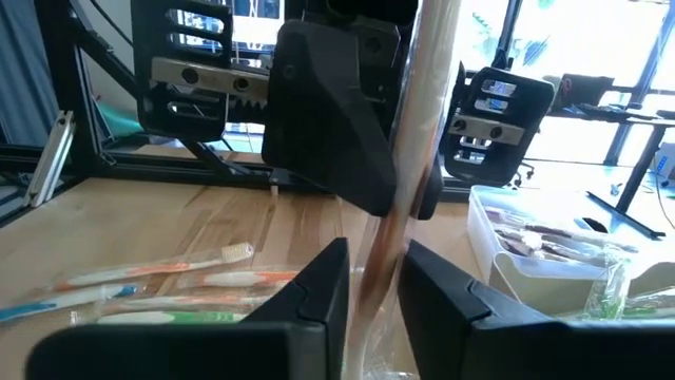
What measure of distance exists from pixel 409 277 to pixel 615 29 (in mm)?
4162

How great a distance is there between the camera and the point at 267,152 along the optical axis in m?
0.140

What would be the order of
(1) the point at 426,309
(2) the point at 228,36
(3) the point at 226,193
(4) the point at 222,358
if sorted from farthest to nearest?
1. (3) the point at 226,193
2. (2) the point at 228,36
3. (1) the point at 426,309
4. (4) the point at 222,358

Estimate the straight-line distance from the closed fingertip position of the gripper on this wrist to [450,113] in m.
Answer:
0.091

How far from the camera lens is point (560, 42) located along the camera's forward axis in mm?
3153

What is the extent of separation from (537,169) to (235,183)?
3.506 metres

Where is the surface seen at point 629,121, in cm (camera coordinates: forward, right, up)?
(212.5, 178.5, 42.8)

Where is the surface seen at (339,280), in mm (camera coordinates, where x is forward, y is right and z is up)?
(76, -1, -20)

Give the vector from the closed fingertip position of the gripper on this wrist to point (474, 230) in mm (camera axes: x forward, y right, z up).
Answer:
(350, 164, -36)

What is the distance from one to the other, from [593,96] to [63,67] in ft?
8.982

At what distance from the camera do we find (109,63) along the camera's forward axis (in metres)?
0.494

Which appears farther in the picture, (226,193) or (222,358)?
(226,193)

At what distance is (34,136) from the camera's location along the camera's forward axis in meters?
2.377

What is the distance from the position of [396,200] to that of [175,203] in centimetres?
49.4

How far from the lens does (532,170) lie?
3231 mm

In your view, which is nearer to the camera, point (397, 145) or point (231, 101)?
point (397, 145)

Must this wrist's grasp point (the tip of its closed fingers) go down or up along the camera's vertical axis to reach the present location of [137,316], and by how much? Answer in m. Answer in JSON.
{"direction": "down", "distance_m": 0.092}

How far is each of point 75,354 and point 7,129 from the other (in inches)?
122.69

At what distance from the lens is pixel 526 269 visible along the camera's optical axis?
12.60 inches

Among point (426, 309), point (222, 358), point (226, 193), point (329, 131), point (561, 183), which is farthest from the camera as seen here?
point (561, 183)

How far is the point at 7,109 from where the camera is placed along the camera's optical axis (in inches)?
87.47

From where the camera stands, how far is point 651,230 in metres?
2.430

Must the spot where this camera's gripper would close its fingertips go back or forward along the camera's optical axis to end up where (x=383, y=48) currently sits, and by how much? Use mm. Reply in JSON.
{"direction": "forward", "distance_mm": 45}

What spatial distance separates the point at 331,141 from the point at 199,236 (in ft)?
1.241

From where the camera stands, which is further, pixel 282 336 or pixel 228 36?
pixel 228 36

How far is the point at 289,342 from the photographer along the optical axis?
3.6 cm

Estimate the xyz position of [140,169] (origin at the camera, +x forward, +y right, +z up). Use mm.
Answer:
(567, -340, 35)
